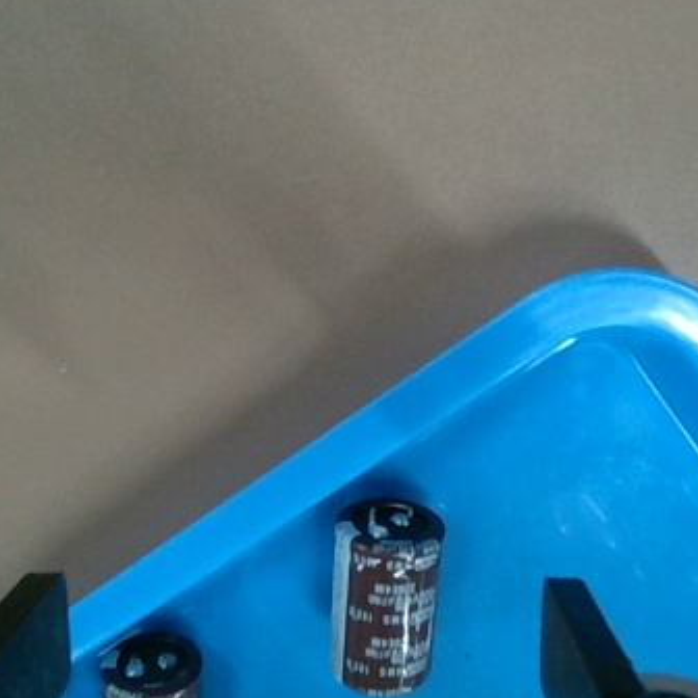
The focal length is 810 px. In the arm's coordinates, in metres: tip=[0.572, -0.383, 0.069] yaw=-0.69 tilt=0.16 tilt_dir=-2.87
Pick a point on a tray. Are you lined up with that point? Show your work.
Tray: at (609, 441)
Spot straight below the gripper: (343, 473)
Error right in the image ≈ 0.076 m
Error up in the image ≈ 0.012 m
Image right, in the arm's axes = (cos(yaw), sin(yaw)) = (cos(-0.69), sin(-0.69)) = (0.771, -0.637)
Image up, in the arm's axes = (-sin(yaw), cos(yaw)) = (0.637, 0.771)
Move = error right × image right + error up × image up = 0.076 × (0.771, -0.637) + 0.012 × (0.637, 0.771) = (0.066, -0.039) m
Goal = tip + move = (0.572, -0.383) + (0.066, -0.039) = (0.638, -0.422) m
Distance to move = √(0.066² + (-0.039)²) = 0.077 m
Lined up (within 0.02 m)? 0.077 ≥ 0.02, so no
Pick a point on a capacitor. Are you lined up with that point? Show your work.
Capacitor: at (387, 537)
Spot straight below the gripper: (343, 473)
Error right in the image ≈ 0.014 m
Error up in the image ≈ -0.008 m
Image right, in the arm's axes = (cos(yaw), sin(yaw)) = (cos(-0.69), sin(-0.69)) = (0.771, -0.637)
Image up, in the arm's axes = (-sin(yaw), cos(yaw)) = (0.637, 0.771)
Move = error right × image right + error up × image up = 0.014 × (0.771, -0.637) + (-0.008) × (0.637, 0.771) = (0.006, -0.015) m
Goal = tip + move = (0.572, -0.383) + (0.006, -0.015) = (0.578, -0.398) m
Distance to move = √(0.006² + (-0.015)²) = 0.016 m
Lined up (within 0.02 m)? 0.016 < 0.02, so yes
